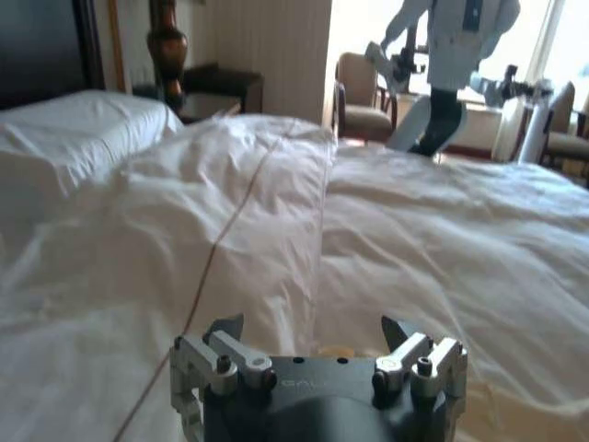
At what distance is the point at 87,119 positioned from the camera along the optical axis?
0.935 metres

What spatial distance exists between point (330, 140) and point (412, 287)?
2.599 feet

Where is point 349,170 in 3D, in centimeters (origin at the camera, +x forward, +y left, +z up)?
(103.9, -17.2, 13.9)

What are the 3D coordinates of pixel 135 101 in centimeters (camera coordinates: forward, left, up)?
(116.4, 64.1, 35.9)

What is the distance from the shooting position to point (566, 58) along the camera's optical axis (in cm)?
371.4

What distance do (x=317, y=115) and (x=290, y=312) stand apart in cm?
282.6

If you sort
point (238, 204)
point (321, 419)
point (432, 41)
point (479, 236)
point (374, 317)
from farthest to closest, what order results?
1. point (432, 41)
2. point (479, 236)
3. point (238, 204)
4. point (374, 317)
5. point (321, 419)

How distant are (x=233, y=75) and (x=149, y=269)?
8.252ft

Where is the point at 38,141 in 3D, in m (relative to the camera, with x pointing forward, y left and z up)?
(0.745, 0.657, 0.156)

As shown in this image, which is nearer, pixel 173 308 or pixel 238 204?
pixel 173 308

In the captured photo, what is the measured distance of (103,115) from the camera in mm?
993

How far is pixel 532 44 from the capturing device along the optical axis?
12.211ft

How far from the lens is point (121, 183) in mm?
616

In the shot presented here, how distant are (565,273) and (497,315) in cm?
26.4

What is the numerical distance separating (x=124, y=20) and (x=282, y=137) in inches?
45.16

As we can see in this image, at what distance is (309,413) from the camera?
109 millimetres

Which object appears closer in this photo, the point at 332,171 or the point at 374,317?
the point at 374,317

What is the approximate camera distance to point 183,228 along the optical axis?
1.659 feet

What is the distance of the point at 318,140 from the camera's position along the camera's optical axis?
1.221 meters

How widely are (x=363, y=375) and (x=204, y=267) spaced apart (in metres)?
0.365

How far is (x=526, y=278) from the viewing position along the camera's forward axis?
0.622 m

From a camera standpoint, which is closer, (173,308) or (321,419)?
(321,419)

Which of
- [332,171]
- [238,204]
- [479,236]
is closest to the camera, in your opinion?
[238,204]
